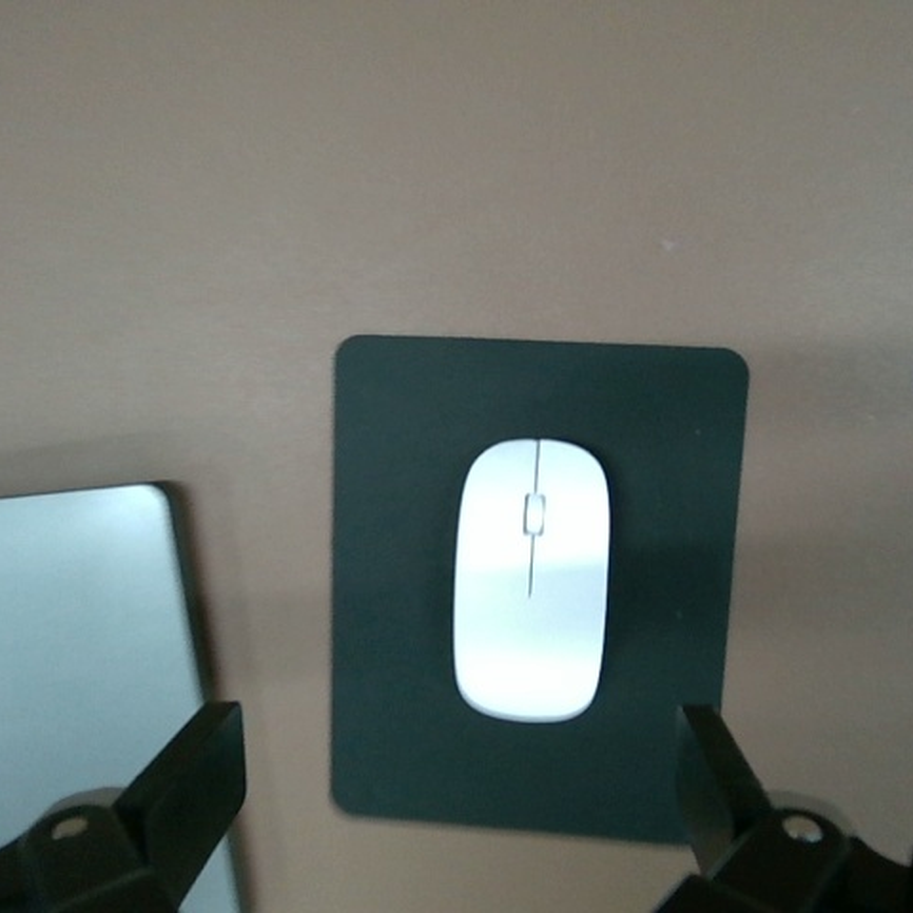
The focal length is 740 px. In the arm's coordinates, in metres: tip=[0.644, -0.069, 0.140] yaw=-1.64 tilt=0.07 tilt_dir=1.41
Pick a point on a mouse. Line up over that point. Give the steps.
Mouse: at (531, 560)
Where the gripper would land: (503, 597)
Gap right in the image ~ 0.011 m
Gap up in the image ~ 0.015 m
Image right, in the arm's axes = (cos(yaw), sin(yaw)) = (cos(-1.64), sin(-1.64)) = (-0.069, -0.998)
Image up, in the arm's axes = (-sin(yaw), cos(yaw)) = (0.998, -0.069)
Move = gap right * image right + gap up * image up = 0.011 * (-0.069, -0.998) + 0.015 * (0.998, -0.069) = (0.014, -0.012) m
New position = tip + move = (0.644, -0.069) + (0.014, -0.012) = (0.658, -0.081) m
Length of the move = sqrt(0.014**2 + (-0.012)**2) = 0.018 m
Lined up to begin with (within 0.02 m)? 0.018 < 0.02, so yes
